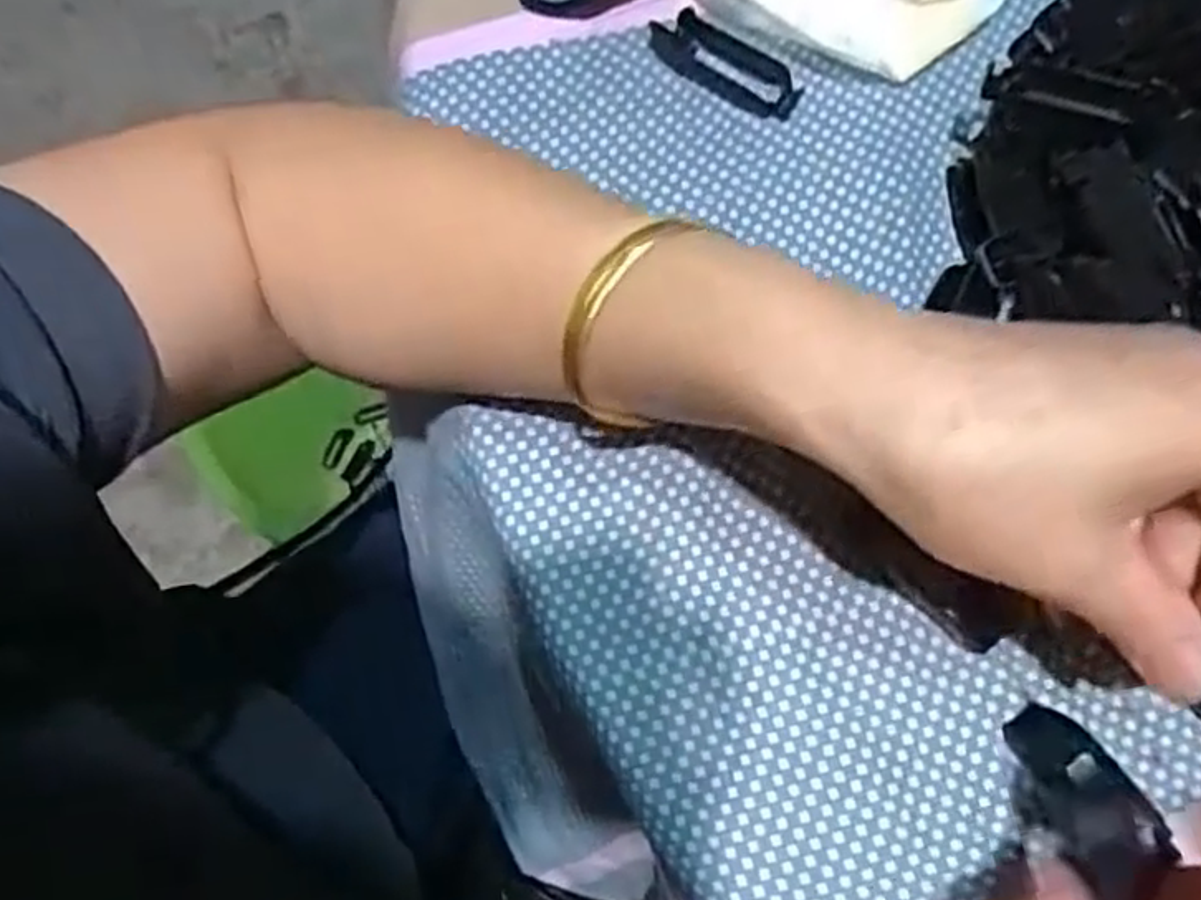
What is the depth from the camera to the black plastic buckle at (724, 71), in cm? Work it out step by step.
Opposite edges: (651, 22), (795, 108)
Actual size across the line of sight ~ 5.8 cm
Apparent size = sqrt((795 - 651)**2 + (108 - 22)**2) = 168 px
Focal length ~ 1030 px
Distance = focal length * actual size / apparent size = 1030 * 5.8 / 168 = 35.6 cm
